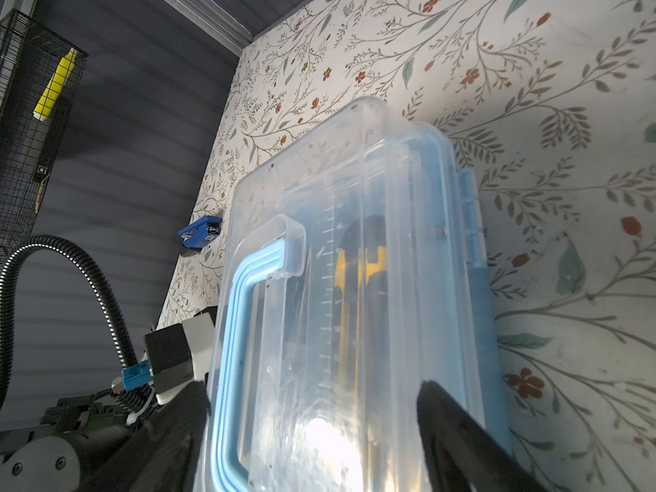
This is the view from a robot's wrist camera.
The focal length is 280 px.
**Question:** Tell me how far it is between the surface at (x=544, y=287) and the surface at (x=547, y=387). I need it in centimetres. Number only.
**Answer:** 5.2

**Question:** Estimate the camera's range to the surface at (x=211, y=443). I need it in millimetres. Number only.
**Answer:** 168

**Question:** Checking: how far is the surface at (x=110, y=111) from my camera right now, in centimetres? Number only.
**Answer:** 56.2

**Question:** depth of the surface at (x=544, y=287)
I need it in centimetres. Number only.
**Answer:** 17.2

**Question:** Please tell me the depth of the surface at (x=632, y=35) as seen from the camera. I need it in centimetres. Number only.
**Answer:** 16.8

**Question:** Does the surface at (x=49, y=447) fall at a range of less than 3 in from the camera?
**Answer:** no

